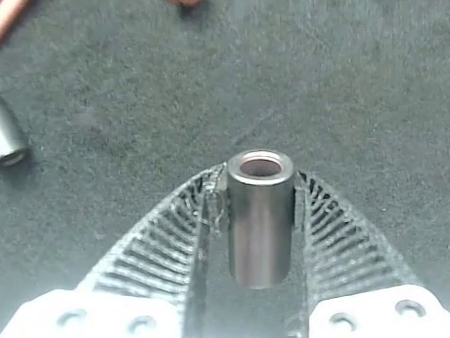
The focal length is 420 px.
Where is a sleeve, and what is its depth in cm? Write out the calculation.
Pixel: (260, 235)
Opposite edges: (258, 289), (261, 150)
Size in pixels = √((261 − 258)² + (289 − 150)²) = 139 px
Actual size ≈ 4.1 cm
Distance = focal length × actual size / size in pixels = 420 × 4.1 / 139 = 12.4 cm
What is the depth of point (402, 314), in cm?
7.6
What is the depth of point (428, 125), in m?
0.198
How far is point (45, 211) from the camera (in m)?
0.205
